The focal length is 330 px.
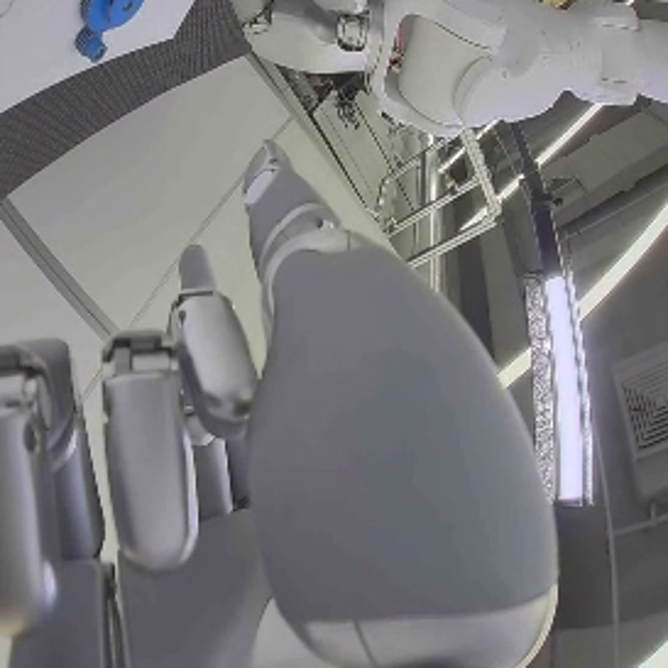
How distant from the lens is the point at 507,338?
8.773 feet

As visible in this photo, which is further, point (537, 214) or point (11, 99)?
point (537, 214)

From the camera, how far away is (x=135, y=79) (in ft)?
1.131

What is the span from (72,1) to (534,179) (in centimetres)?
85.0

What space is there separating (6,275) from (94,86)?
1.542 ft

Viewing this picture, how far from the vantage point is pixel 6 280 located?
0.465m

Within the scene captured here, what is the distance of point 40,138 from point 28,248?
427 mm

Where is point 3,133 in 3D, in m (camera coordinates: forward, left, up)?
(0.178, 0.293, 0.144)

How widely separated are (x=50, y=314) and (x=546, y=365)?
3.441 feet

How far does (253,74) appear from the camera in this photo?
108.8cm

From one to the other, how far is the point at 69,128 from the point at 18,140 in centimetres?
9.7

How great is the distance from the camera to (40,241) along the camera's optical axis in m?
0.531

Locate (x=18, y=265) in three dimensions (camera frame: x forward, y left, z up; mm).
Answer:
(488, 661, 109)

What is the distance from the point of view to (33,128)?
0.718 ft

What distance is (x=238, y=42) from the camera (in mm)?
567

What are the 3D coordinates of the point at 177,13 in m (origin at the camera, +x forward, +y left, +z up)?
(0.286, 0.174, 0.302)

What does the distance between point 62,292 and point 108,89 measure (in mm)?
452

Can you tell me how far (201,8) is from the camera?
12.84 inches

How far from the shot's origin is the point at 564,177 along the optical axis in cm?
308.7
